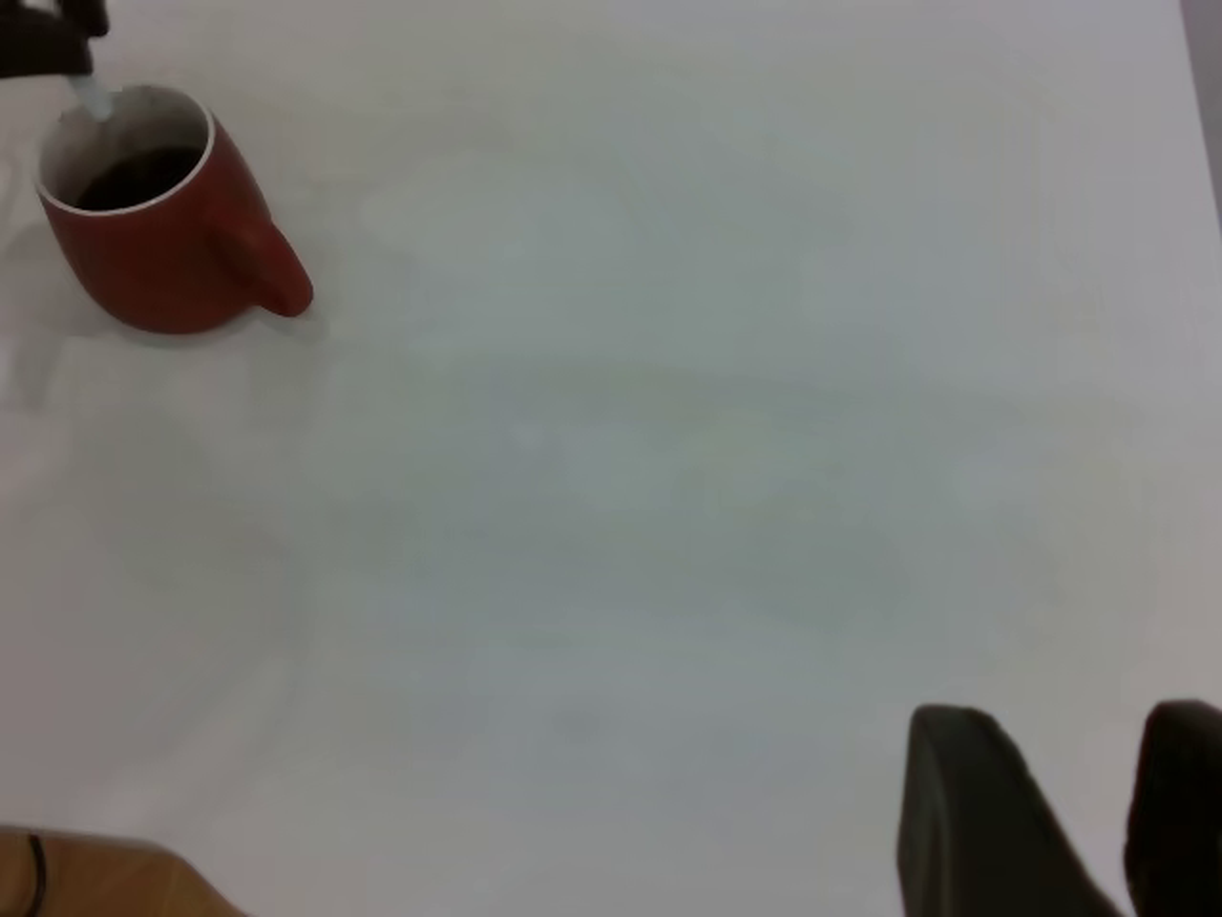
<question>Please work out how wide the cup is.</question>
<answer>My estimate is 9.3 cm.</answer>
